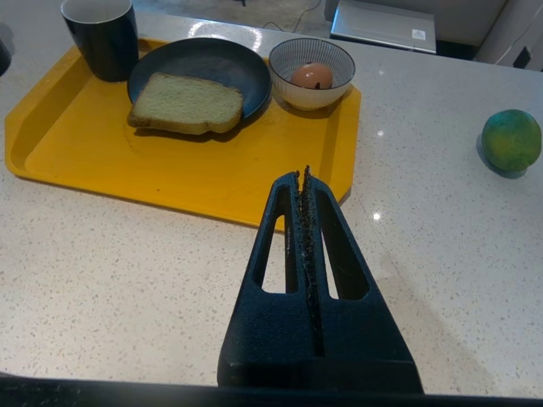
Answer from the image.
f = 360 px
Input: If the image were rotated by 180 degrees, would the lime lie to the right or left of the egg at <314, 75>?
Output: left
Input: After a left-right mirror of this image, would the lime sit in the right or left half?
Output: left
